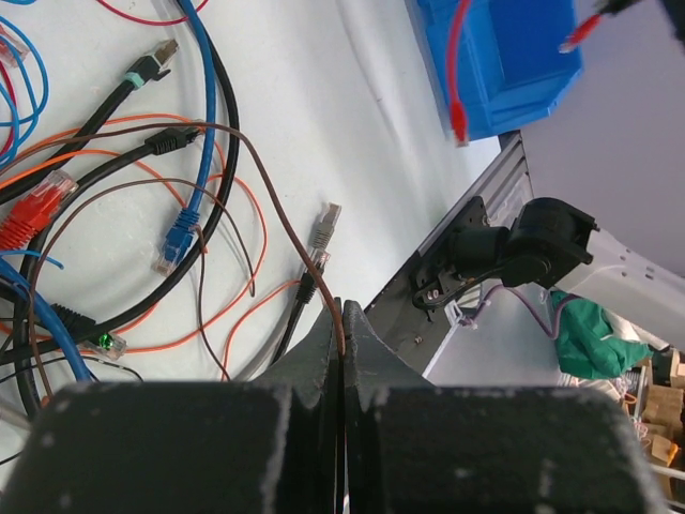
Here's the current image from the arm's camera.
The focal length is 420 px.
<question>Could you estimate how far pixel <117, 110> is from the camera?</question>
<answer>24.0 cm</answer>
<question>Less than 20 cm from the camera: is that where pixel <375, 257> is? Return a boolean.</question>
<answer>false</answer>
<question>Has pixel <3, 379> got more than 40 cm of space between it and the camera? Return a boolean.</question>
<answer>false</answer>
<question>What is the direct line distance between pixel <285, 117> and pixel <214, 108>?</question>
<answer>7.9 cm</answer>
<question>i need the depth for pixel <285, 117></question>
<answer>33.4 cm</answer>
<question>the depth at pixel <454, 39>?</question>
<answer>44.6 cm</answer>
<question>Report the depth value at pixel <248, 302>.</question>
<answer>30.8 cm</answer>
